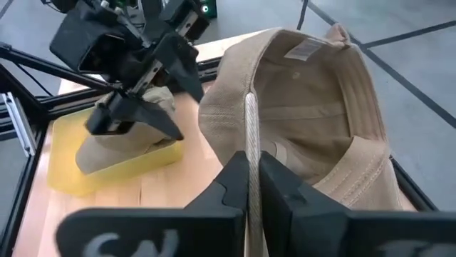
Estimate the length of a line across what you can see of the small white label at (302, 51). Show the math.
True size ≈ 2.0 cm
Edge pixels: (293, 59), (319, 39)
Size in pixels = √((319 − 293)² + (59 − 39)²) = 33 px
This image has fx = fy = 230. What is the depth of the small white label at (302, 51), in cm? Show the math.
Depth = focal length × true size ÷ size in pixels = 230 × 2.0 ÷ 33 = 13.9 cm
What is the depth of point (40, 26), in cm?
264.3
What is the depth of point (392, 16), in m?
2.37
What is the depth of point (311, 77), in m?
0.16
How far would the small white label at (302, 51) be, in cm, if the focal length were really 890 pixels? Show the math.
Depth = focal length × true size ÷ size in pixels = 890 × 2.0 ÷ 33 = 53.9 cm
